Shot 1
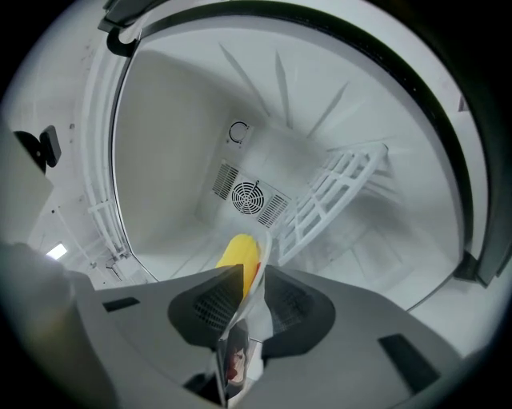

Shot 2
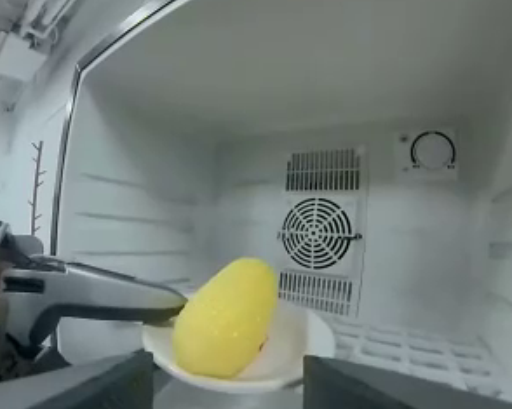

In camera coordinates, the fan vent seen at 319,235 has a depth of 11.5 in.
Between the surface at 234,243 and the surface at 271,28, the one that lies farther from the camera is the surface at 234,243.
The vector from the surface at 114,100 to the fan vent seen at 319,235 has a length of 10.7 in.
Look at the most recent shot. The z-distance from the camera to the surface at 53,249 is 8.4 in.
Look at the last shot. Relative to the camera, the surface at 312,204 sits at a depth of 11.9 in.
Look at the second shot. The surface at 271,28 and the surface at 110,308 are 8.1 in apart.
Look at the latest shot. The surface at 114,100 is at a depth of 10.0 in.
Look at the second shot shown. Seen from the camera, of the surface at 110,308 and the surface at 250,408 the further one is the surface at 250,408.
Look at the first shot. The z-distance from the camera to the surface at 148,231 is 8.4 in.
